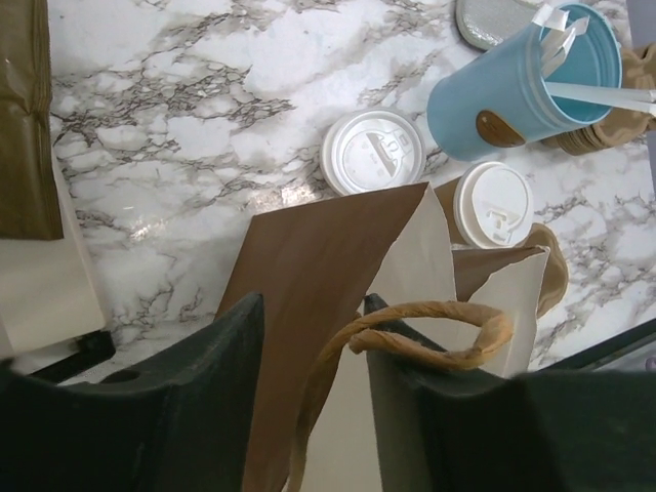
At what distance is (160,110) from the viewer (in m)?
0.37

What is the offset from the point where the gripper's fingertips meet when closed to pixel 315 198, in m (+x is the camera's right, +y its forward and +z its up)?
(-0.010, 0.273, 0.074)

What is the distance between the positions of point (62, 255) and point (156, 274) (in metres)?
0.07

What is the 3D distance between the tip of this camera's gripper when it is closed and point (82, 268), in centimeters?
26.9

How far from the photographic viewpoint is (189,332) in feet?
1.24

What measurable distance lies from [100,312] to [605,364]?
655mm

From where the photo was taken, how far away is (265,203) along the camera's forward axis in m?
0.40

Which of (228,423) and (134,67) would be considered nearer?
(228,423)

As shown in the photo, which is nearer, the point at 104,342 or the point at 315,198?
the point at 104,342

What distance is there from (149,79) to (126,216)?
12.8 cm

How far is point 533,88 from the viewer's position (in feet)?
1.11

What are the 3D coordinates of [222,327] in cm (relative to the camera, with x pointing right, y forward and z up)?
(-2.8, 10.6, -2.0)

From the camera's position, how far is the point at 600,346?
57.9 centimetres

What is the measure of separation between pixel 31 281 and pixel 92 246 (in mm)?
53

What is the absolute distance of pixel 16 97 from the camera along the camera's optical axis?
28.8 centimetres

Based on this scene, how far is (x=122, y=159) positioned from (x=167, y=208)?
0.06 meters

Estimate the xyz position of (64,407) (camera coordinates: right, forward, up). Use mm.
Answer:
(-26, 39, -15)

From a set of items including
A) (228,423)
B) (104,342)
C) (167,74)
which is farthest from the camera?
(167,74)

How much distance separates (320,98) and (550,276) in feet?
1.16

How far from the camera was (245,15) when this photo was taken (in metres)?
0.40

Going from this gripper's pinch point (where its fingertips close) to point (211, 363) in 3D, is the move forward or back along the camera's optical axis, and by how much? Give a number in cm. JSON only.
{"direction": "back", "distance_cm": 6.6}

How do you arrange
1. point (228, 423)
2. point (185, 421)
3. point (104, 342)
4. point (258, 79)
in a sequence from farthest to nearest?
point (258, 79), point (104, 342), point (228, 423), point (185, 421)

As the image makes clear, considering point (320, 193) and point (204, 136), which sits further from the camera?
point (320, 193)

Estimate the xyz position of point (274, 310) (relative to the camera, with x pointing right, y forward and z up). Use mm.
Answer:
(-32, 225, -33)

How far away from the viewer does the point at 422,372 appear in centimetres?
7.7

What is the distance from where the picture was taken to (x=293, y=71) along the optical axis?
1.359 ft

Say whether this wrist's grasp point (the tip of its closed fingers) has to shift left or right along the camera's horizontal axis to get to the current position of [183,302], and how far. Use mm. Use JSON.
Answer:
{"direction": "left", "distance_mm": 131}
